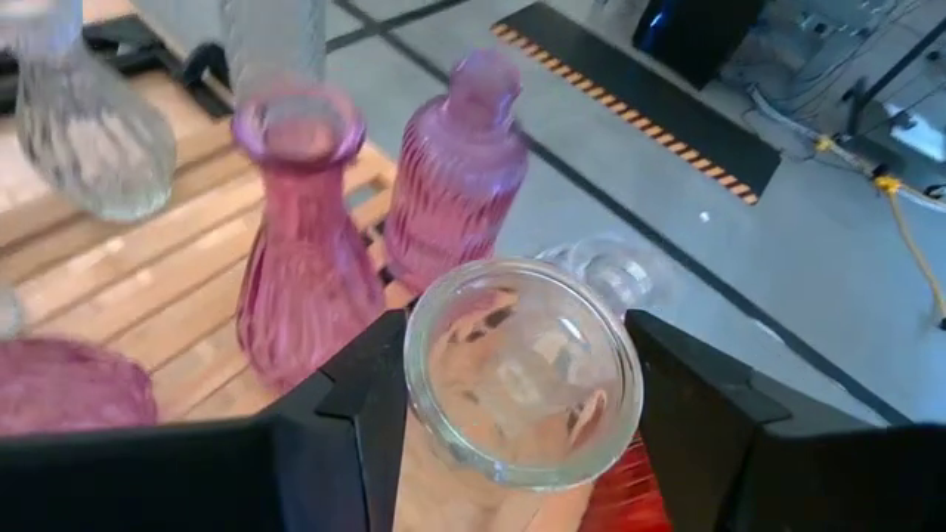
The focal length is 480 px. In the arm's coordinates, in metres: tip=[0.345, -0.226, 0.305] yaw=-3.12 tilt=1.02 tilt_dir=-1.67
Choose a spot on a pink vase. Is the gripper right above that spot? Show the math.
Pink vase: pixel (461, 172)
Going straight down, the gripper lands at: (517, 347)
Offset right in the image ~ -0.005 m
Offset up in the image ~ 0.114 m
Image right, in the arm's axes = (cos(yaw), sin(yaw)) = (cos(-3.12), sin(-3.12)) = (-1.000, -0.022)
Image up, in the arm's axes = (-sin(yaw), cos(yaw)) = (0.022, -1.000)
Move = offset right * image right + offset up * image up = -0.005 * (-1.000, -0.022) + 0.114 * (0.022, -1.000) = (0.008, -0.114) m
Target = tip + move = (0.345, -0.226) + (0.008, -0.114) = (0.353, -0.340) m
Distance to move = sqrt(0.008**2 + (-0.114)**2) = 0.114 m
Lined up (within 0.02 m)? 0.114 >= 0.02, so no
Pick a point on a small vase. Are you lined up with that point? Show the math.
Small vase: pixel (96, 138)
Going straight down, the gripper lands at: (517, 347)
Offset right in the image ~ -0.175 m
Offset up in the image ~ 0.132 m
Image right, in the arm's axes = (cos(yaw), sin(yaw)) = (cos(-3.12), sin(-3.12)) = (-1.000, -0.022)
Image up, in the arm's axes = (-sin(yaw), cos(yaw)) = (0.022, -1.000)
Move = offset right * image right + offset up * image up = -0.175 * (-1.000, -0.022) + 0.132 * (0.022, -1.000) = (0.178, -0.128) m
Target = tip + move = (0.345, -0.226) + (0.178, -0.128) = (0.523, -0.354) m
Distance to move = sqrt(0.178**2 + (-0.128)**2) = 0.219 m
Lined up (within 0.02 m)? 0.219 >= 0.02, so no
